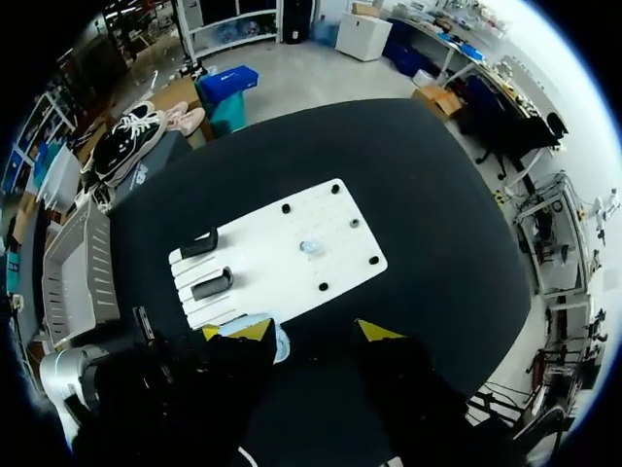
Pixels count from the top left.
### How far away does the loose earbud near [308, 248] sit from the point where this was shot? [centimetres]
Maybe 24.9 centimetres.

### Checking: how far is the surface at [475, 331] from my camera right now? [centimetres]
It's roughly 27.8 centimetres from the lens.

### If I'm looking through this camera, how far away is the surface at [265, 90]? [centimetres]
Maybe 137.7 centimetres.

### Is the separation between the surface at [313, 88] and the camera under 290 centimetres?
yep

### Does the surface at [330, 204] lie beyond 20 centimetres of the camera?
yep

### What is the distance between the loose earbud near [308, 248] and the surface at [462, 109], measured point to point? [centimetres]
roughly 239.9 centimetres

